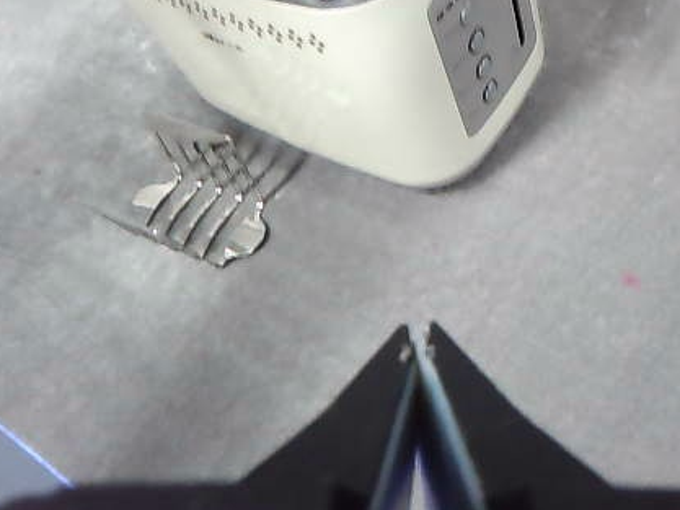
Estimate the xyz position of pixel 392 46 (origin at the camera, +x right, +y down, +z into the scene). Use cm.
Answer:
(2.5, -10.0, 34.4)

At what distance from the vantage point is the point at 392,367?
111mm

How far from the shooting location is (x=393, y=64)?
0.354 meters

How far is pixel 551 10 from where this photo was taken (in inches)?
19.87

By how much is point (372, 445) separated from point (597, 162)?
0.389 metres

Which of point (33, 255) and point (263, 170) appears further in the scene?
point (33, 255)

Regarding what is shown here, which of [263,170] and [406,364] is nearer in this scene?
[406,364]

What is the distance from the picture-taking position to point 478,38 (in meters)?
0.377

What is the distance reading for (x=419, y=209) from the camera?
46.5 cm

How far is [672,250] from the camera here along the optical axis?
0.396m

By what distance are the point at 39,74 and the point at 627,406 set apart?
1.797 feet

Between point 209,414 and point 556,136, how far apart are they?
27.2cm

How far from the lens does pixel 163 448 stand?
0.450 meters

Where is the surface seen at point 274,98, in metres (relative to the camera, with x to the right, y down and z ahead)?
(-0.039, -0.095, 0.445)

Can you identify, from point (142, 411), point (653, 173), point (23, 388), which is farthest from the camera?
point (23, 388)

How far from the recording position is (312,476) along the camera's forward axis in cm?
8.3

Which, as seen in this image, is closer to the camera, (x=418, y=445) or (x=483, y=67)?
(x=418, y=445)

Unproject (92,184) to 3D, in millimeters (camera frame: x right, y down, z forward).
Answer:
(-184, -53, 571)

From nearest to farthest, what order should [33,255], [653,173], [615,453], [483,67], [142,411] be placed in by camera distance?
[615,453] → [483,67] → [653,173] → [142,411] → [33,255]

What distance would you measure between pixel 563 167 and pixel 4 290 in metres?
0.394

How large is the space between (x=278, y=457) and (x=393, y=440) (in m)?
0.014

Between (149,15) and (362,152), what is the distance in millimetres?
156

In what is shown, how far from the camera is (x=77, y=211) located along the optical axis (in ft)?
1.846
